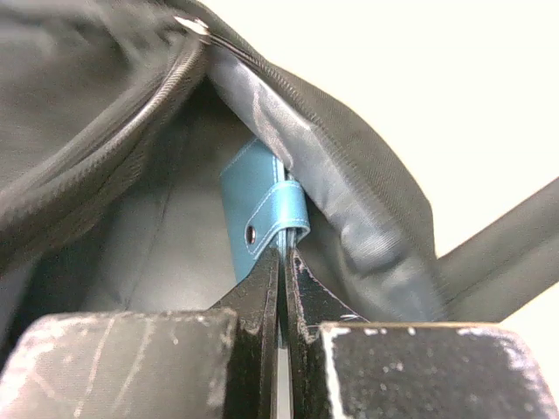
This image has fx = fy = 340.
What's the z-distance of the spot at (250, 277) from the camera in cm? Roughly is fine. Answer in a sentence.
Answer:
The spot at (250, 277) appears at a camera distance of 11 cm.
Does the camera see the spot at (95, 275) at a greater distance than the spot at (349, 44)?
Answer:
No.
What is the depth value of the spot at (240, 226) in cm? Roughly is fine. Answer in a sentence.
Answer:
In this image, the depth of the spot at (240, 226) is roughly 18 cm.
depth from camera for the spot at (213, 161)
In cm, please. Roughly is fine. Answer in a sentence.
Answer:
The range from the camera to the spot at (213, 161) is 21 cm.
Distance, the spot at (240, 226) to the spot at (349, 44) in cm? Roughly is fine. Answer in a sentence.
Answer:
Going straight from the spot at (240, 226) to the spot at (349, 44) covers 16 cm.
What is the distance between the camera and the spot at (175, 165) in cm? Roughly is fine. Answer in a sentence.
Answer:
The spot at (175, 165) lies at roughly 21 cm from the camera.
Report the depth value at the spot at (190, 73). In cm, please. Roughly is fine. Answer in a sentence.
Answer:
Looking through the camera, the spot at (190, 73) is about 15 cm away.
